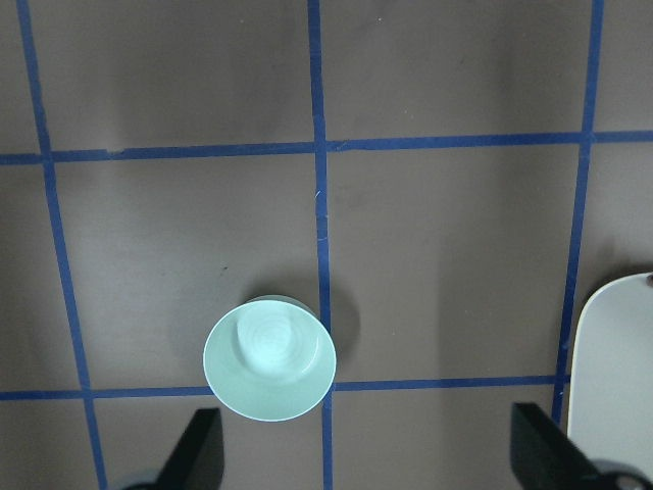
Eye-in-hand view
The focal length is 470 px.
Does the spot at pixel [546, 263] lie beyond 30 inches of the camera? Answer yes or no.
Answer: no
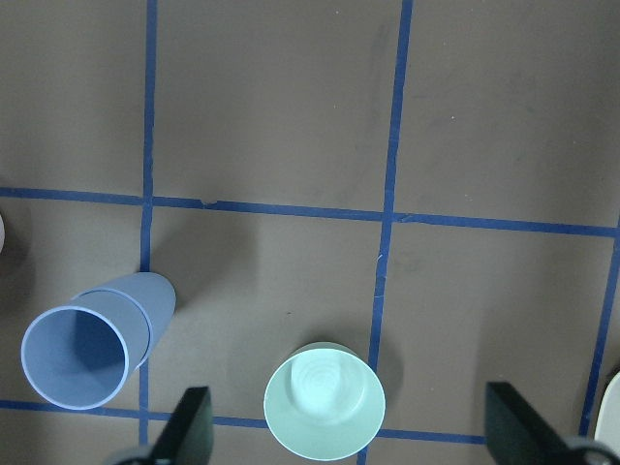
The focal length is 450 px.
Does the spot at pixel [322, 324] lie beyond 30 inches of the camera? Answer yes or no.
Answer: no
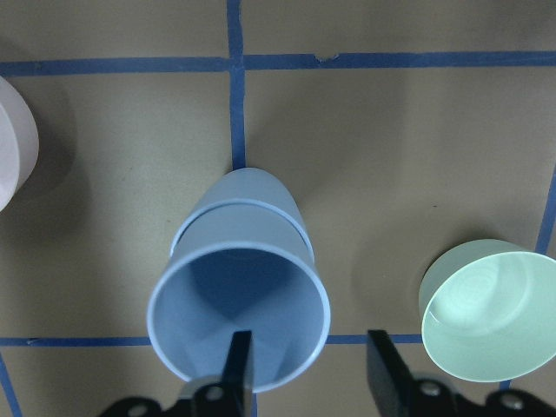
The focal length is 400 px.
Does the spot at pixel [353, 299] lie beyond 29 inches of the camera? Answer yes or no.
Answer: no
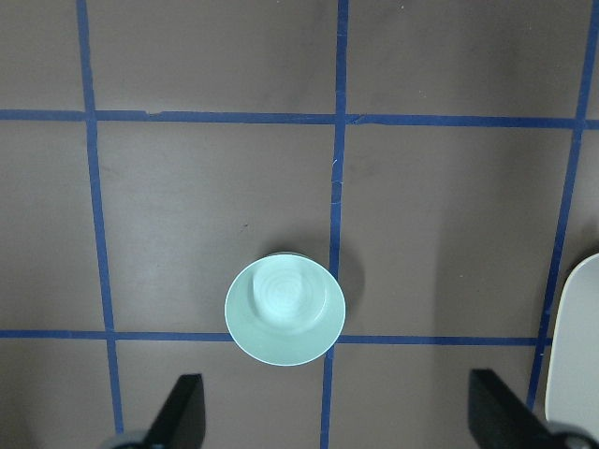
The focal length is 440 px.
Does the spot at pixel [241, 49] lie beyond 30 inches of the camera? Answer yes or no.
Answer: no
